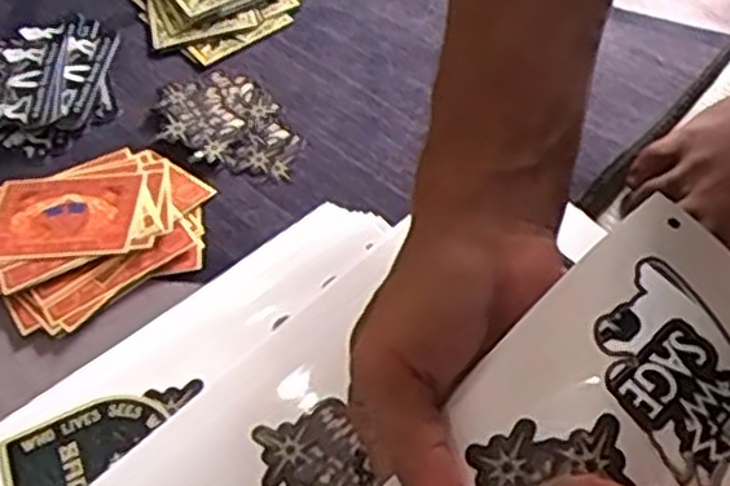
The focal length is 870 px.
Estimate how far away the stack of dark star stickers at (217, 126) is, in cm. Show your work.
Endpoints: (151, 109), (303, 142)
Physical size ≈ 9.1 cm
Apparent size = sqrt((303 - 151)^2 + (142 - 109)^2) = 156 px
Distance from the camera = focal length * physical size / apparent size = 870 * 9.1 / 156 = 50.8 cm
